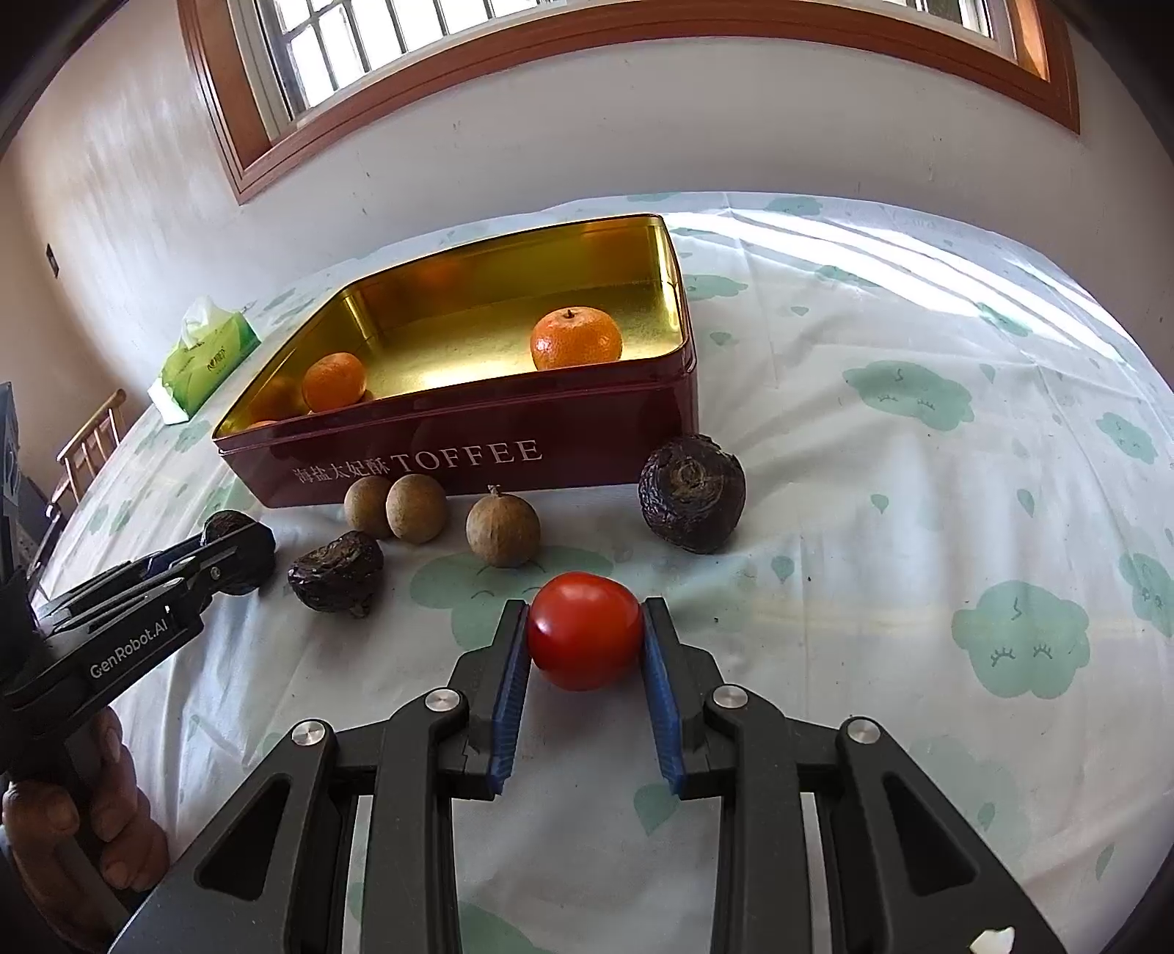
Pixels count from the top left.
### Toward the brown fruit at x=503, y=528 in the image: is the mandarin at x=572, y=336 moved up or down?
down

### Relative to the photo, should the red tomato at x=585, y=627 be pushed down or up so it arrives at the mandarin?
up

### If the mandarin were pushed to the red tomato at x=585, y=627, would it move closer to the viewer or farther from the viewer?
closer

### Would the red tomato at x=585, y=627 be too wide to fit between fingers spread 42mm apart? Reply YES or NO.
NO

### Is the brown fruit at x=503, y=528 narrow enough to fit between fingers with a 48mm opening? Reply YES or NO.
YES

